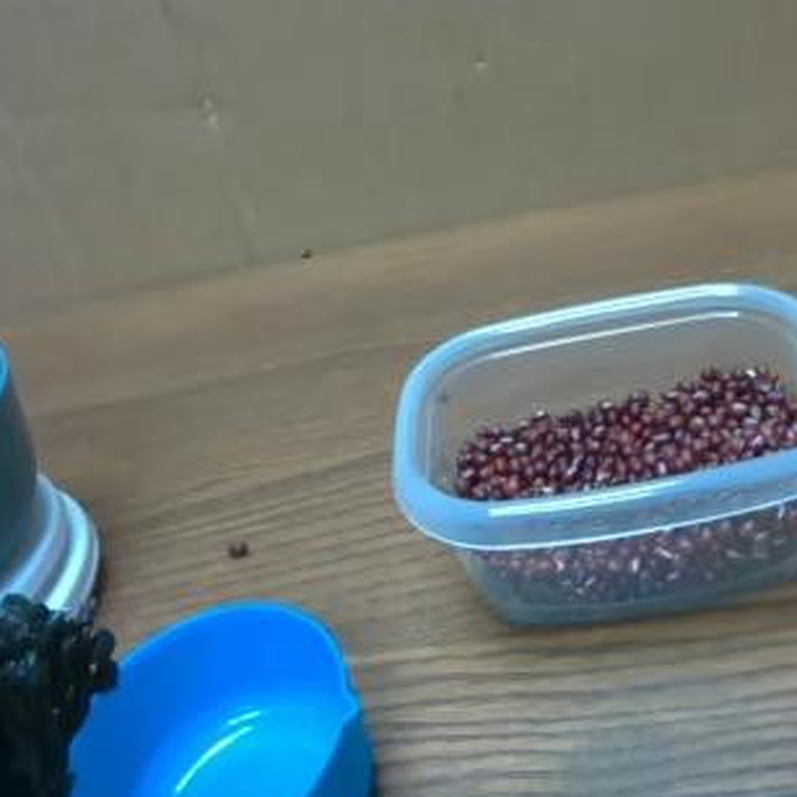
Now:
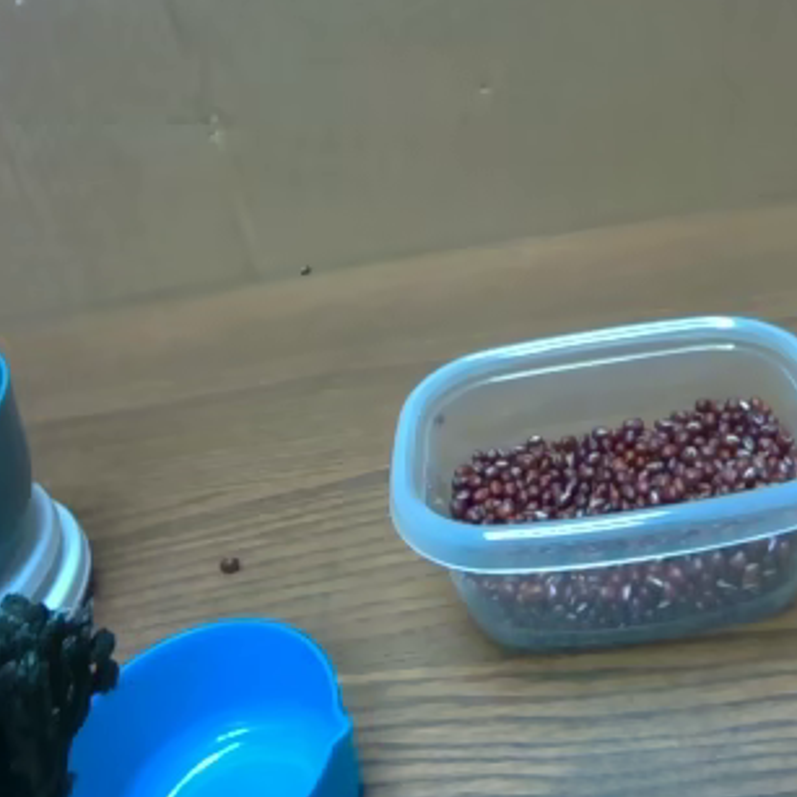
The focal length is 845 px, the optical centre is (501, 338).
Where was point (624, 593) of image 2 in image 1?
[632, 565]
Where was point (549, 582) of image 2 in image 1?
[556, 557]
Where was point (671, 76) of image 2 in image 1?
[668, 43]
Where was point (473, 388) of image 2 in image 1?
[475, 364]
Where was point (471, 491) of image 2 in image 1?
[476, 469]
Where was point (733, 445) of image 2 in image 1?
[740, 413]
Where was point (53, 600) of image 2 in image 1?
[59, 593]
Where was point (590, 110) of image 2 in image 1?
[587, 81]
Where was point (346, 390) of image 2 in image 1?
[349, 372]
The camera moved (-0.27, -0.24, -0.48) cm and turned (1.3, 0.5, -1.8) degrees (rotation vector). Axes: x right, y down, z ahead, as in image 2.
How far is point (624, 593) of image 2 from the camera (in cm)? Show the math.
In image 1: (632, 565)
Lens distortion: small
Corrected for the turn = (632, 565) rotated by (-1.3, -0.5, 1.8) degrees = (618, 589)
Parallax in x = 618 − 624 = -6 px, too small to triangulate
Depth by eye ≈ 27.4 cm
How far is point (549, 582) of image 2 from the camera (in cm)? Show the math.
In image 1: (556, 557)
Lens distortion: small
Corrected for the turn = (556, 557) rotated by (-1.3, -0.5, 1.8) degrees = (542, 579)
Parallax in x = 542 − 549 = -7 px, too small to triangulate
Depth by eye ≈ 27.0 cm
